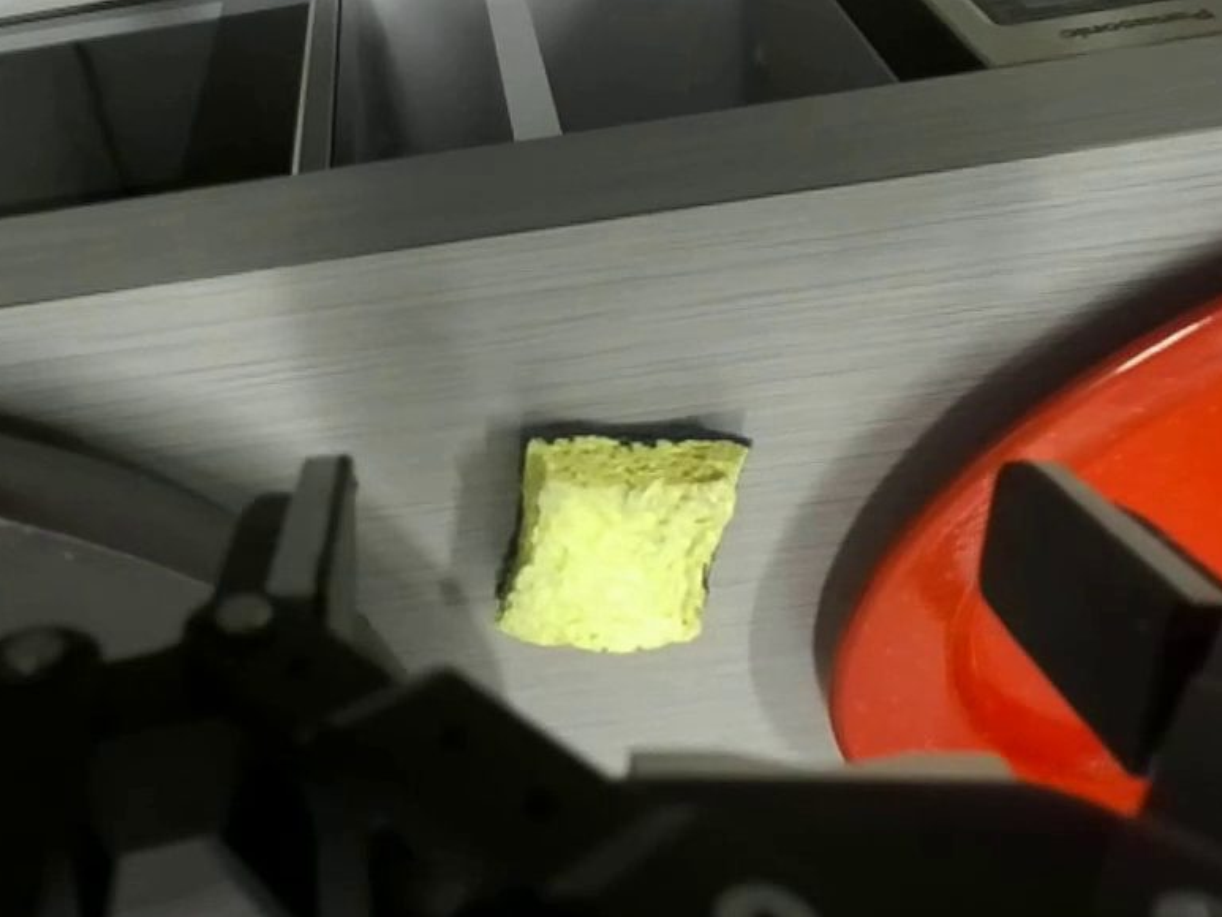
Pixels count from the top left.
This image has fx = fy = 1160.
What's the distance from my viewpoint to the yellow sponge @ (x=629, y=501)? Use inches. about 10.7 in
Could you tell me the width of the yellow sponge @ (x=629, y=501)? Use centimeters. about 4.9 cm
